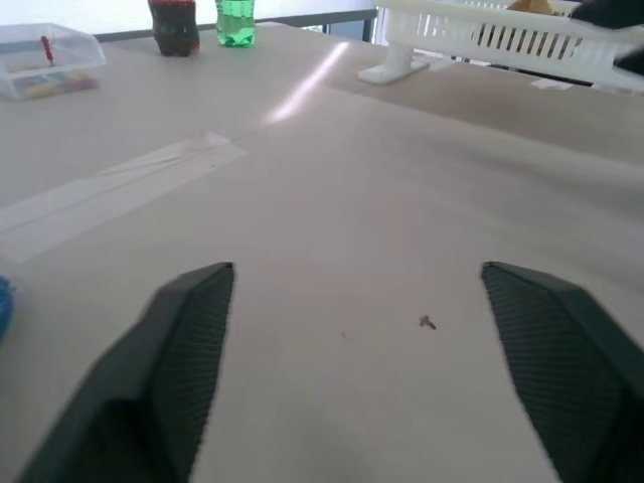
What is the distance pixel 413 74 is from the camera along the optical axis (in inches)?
21.70

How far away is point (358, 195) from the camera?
0.892ft

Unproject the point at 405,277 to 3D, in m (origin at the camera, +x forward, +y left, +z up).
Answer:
(0.206, -0.043, -0.017)

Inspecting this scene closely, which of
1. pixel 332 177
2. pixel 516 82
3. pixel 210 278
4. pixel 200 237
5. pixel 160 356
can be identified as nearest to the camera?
pixel 160 356

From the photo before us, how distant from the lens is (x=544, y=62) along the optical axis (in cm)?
36.4

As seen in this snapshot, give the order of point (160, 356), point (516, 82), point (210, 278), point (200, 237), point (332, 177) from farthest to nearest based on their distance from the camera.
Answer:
point (516, 82) → point (332, 177) → point (200, 237) → point (210, 278) → point (160, 356)

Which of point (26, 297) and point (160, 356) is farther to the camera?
point (26, 297)

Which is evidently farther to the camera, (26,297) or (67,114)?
(67,114)

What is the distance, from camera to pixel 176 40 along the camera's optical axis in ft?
1.740

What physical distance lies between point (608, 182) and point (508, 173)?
0.081 meters

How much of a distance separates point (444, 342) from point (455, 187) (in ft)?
0.494

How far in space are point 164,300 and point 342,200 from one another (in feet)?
0.650

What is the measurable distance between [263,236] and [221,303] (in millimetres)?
138

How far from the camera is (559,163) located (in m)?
0.339

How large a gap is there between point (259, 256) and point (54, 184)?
0.522 ft

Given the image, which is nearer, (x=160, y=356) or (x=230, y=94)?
(x=160, y=356)

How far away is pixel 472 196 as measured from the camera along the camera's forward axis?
0.280 meters

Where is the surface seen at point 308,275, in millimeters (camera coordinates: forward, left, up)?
(203, 7, -16)

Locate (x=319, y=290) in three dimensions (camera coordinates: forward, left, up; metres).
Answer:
(0.195, 0.002, -0.023)

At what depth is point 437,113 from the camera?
0.428 metres

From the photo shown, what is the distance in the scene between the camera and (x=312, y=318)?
0.179 metres

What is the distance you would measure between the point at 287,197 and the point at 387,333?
4.93 inches

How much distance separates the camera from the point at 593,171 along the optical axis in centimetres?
33.0
